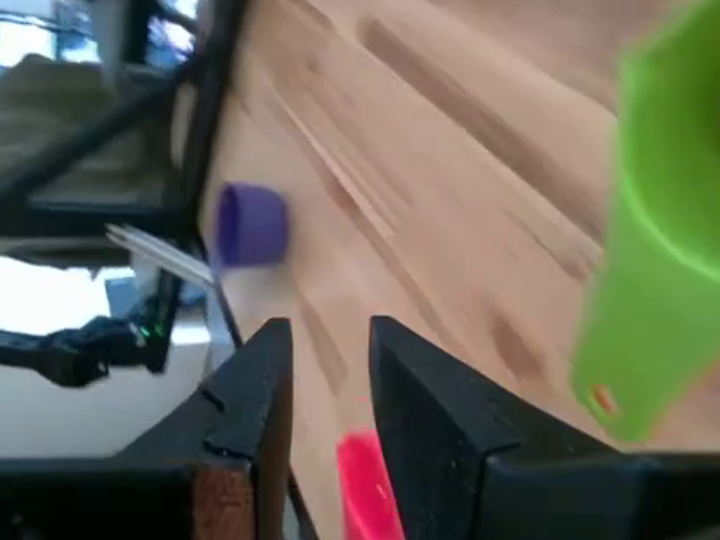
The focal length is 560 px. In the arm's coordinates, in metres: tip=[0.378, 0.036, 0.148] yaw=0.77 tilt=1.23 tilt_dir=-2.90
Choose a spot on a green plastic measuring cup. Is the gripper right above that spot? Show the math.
Green plastic measuring cup: at (712, 277)
Spot straight below the gripper: (694, 334)
Gap right in the image ≈ 0.011 m
Gap up in the image ≈ 0.014 m
Image right, in the arm's axes = (cos(yaw), sin(yaw)) = (cos(0.77), sin(0.77)) = (0.718, 0.696)
Image up, in the arm's axes = (-sin(yaw), cos(yaw)) = (-0.696, 0.718)
Move = gap right * image right + gap up * image up = 0.011 * (0.718, 0.696) + 0.014 * (-0.696, 0.718) = (-0.002, 0.018) m
New position = tip + move = (0.378, 0.036) + (-0.002, 0.018) = (0.376, 0.054) m
Length of the move = sqrt((-0.002)^2 + 0.018^2) = 0.018 m
Lined up (within 0.02 m)? 0.018 < 0.02, so yes
